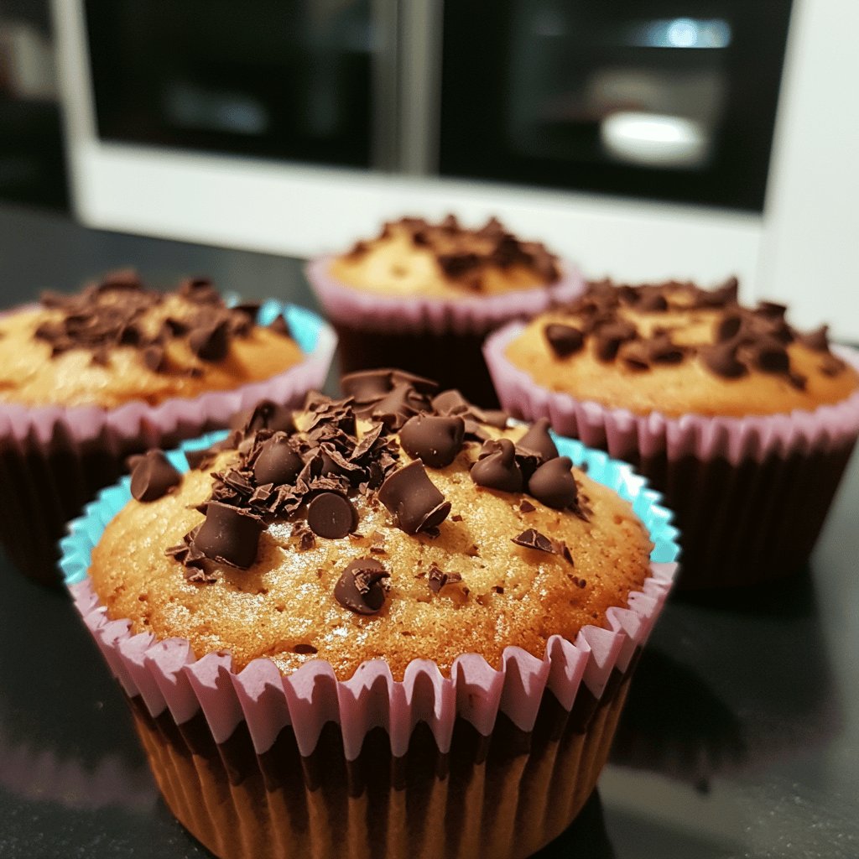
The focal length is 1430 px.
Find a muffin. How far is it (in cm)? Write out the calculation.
Pixel: (435, 297)
Edges: (325, 310), (580, 279)
Size in pixels = sqrt((580 - 325)^2 + (310 - 279)^2) = 257 px
Physical size ≈ 6.2 cm
Depth = focal length * physical size / size in pixels = 1430 * 6.2 / 257 = 34.5 cm
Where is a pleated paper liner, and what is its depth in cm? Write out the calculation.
Pixel: (429, 328)
Edges: (333, 323), (570, 299)
Size in pixels = sqrt((570 - 333)^2 + (323 - 299)^2) = 238 px
Physical size ≈ 5.7 cm
Depth = focal length * physical size / size in pixels = 1430 * 5.7 / 238 = 34.2 cm
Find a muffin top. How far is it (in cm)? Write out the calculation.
Pixel: (368, 538)
Edges: (94, 550), (643, 529)
Size in pixels = sqrt((643 - 94)^2 + (550 - 529)^2) = 549 px
Physical size ≈ 7.5 cm
Depth = focal length * physical size / size in pixels = 1430 * 7.5 / 549 = 19.5 cm
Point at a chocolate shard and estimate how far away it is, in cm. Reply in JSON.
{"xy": [413, 499], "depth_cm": 19.2}
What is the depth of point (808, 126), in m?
0.412
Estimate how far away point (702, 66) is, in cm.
45.2
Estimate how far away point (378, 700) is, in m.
0.179
